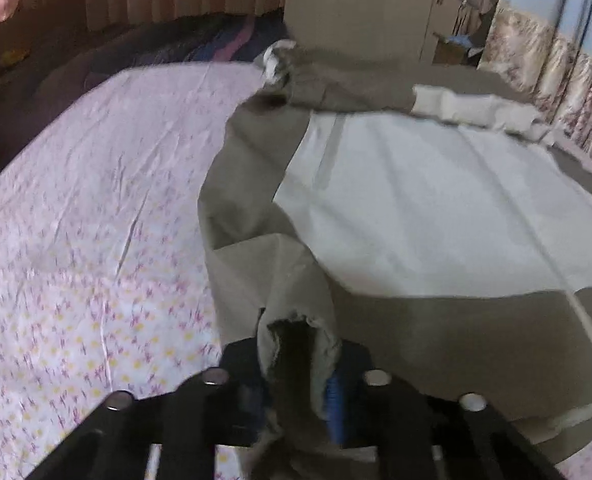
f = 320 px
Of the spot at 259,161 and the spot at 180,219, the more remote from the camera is the spot at 259,161.
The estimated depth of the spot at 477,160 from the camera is 30.0 centimeters.
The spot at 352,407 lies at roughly 7.1 centimeters from the camera.
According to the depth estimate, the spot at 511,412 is 12.3 centimeters from the camera.
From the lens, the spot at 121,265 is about 17.7 centimeters away.
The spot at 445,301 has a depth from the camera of 17.7 centimeters.
